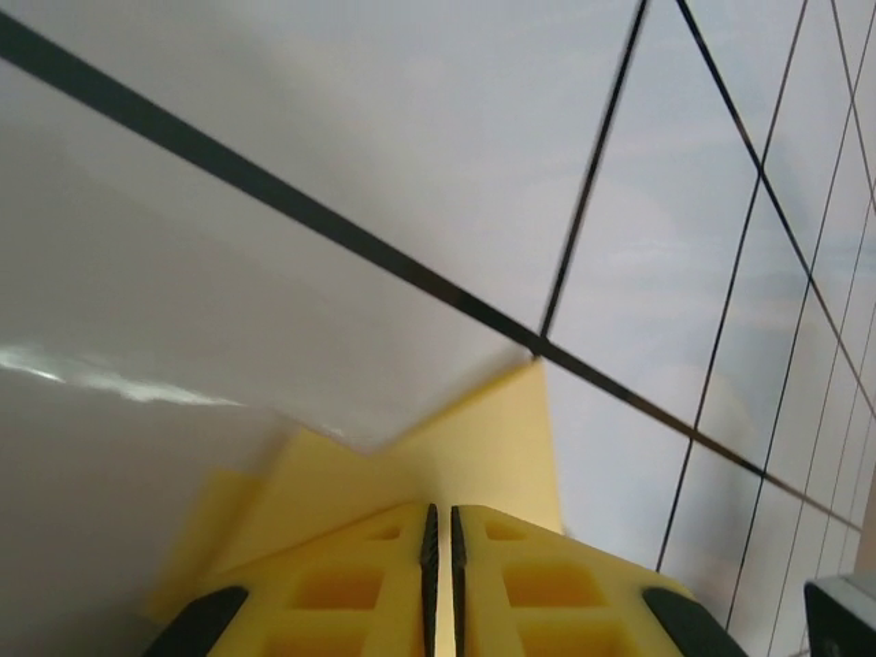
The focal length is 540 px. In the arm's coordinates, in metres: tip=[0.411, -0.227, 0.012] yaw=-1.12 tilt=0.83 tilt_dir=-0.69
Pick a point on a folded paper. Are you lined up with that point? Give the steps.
Folded paper: pixel (493, 440)
Where the gripper would land if it went straight down: (429, 521)
Offset right in the image ~ 0.018 m
Offset up in the image ~ 0.010 m
Image right, in the arm's axes = (cos(yaw), sin(yaw)) = (cos(-1.12), sin(-1.12)) = (0.436, -0.900)
Image up, in the arm's axes = (-sin(yaw), cos(yaw)) = (0.900, 0.436)
Move = offset right * image right + offset up * image up = 0.018 * (0.436, -0.900) + 0.010 * (0.900, 0.436) = (0.017, -0.012) m
Target = tip + move = (0.411, -0.227) + (0.017, -0.012) = (0.428, -0.239) m
Length of the move = sqrt(0.017**2 + (-0.012)**2) = 0.021 m
Lined up (within 0.02 m)? 0.021 >= 0.02, so no
